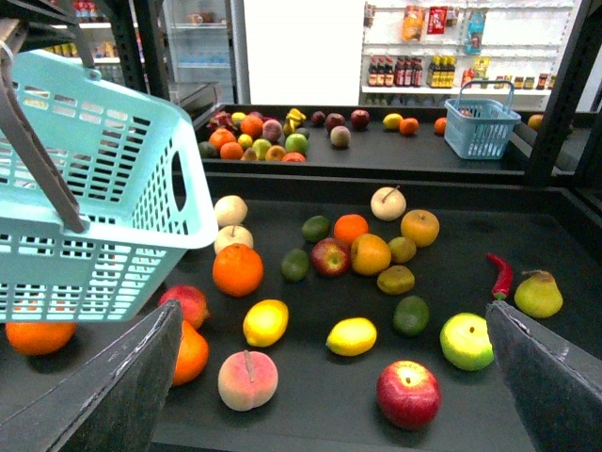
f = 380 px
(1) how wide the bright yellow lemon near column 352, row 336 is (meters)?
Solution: 0.083 m
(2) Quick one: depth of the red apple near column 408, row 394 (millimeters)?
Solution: 488 mm
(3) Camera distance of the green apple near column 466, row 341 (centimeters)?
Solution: 57.7 cm
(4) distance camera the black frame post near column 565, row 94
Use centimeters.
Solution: 97.7 cm
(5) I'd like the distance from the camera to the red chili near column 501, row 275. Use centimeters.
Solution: 79.6 cm
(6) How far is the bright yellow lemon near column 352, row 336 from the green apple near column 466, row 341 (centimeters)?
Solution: 17.5 cm
